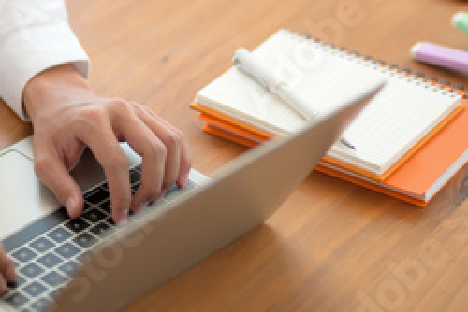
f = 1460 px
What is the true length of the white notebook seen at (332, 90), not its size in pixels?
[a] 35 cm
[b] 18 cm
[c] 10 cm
b
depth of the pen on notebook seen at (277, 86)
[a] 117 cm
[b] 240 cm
a
